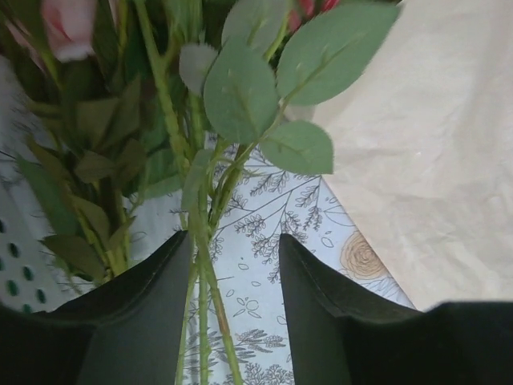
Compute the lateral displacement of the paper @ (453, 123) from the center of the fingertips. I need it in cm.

13.1 centimeters right

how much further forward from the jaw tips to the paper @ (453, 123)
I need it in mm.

approximately 86 millimeters

